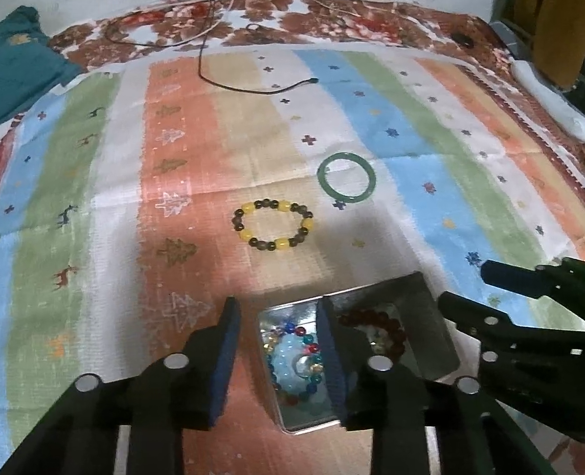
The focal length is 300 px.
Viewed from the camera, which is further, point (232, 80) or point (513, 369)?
point (232, 80)

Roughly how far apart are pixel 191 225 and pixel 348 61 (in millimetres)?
528

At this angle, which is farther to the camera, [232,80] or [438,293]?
[232,80]

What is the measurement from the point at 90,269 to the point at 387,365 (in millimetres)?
308

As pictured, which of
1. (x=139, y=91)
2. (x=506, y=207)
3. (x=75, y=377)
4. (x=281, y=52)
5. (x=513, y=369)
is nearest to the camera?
(x=513, y=369)

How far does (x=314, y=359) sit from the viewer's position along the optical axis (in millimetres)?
246

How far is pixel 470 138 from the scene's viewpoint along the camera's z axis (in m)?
0.480

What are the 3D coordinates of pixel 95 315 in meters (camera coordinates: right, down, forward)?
(-0.191, 0.078, 0.241)

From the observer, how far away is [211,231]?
1.027ft

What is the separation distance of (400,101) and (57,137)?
24.93 inches

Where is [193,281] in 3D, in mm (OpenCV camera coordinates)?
(-94, 42, 276)

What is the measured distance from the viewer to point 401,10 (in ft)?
2.615

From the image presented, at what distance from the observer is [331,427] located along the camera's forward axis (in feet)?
0.707

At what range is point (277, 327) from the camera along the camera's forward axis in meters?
0.251

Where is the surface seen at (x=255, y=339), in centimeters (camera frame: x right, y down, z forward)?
(-3.2, 9.0, 25.4)

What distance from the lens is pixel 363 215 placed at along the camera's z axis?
34.7 cm

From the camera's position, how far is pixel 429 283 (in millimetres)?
301

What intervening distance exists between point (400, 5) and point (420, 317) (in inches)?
43.91

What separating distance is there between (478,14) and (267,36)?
3.392 feet

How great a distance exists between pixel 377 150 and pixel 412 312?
0.253m

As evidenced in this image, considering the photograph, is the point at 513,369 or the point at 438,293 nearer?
the point at 513,369

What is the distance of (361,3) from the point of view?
2.488 feet

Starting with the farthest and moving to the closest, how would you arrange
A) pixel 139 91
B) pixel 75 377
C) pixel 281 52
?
1. pixel 281 52
2. pixel 139 91
3. pixel 75 377
